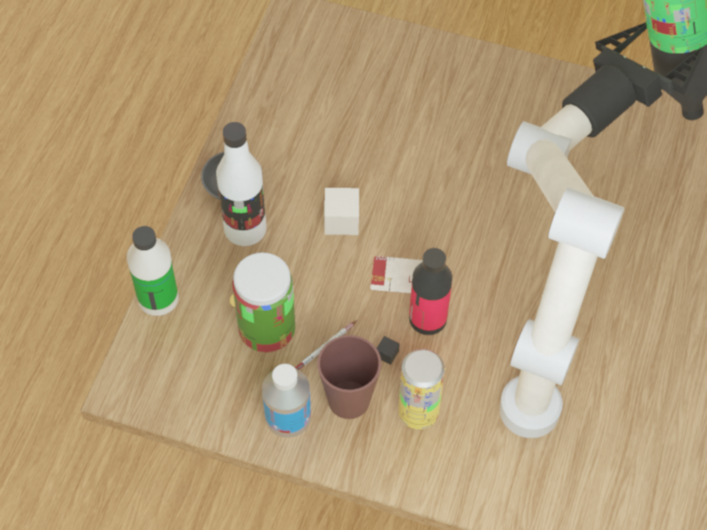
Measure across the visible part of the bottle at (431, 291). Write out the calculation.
Actual size: about 5.1 cm
Edges: (411, 289), (450, 293)
Apparent size = sqrt((450 - 411)^2 + (293 - 289)^2) = 39 px
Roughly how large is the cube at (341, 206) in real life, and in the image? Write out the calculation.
Actual size: about 6.5 cm
Edges: (341, 188), (341, 234)
Apparent size = 234 - 188 = 46 px
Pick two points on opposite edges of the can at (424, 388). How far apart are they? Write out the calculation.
Actual size: about 5.1 cm
Edges: (401, 387), (441, 390)
Apparent size = sqrt((441 - 401)^2 + (390 - 387)^2) = 40 px
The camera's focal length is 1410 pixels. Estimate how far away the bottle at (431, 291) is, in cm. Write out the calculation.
Distance from the camera = focal length * actual size / apparent size = 1410 * 5.1 / 39 = 184.4 cm
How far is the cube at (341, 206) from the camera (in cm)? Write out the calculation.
Distance from the camera = focal length * actual size / apparent size = 1410 * 6.5 / 46 = 199.2 cm
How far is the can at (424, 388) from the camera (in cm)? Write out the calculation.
Distance from the camera = focal length * actual size / apparent size = 1410 * 5.1 / 40 = 179.8 cm
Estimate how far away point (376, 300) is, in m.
1.932
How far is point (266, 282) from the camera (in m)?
1.782
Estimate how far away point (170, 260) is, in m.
1.841
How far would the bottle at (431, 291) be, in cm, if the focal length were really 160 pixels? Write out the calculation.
Distance from the camera = focal length * actual size / apparent size = 160 * 5.1 / 39 = 20.9 cm
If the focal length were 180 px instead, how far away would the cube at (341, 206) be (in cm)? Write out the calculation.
Distance from the camera = focal length * actual size / apparent size = 180 * 6.5 / 46 = 25.4 cm
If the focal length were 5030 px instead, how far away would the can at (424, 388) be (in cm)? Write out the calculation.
Distance from the camera = focal length * actual size / apparent size = 5030 * 5.1 / 40 = 641.3 cm
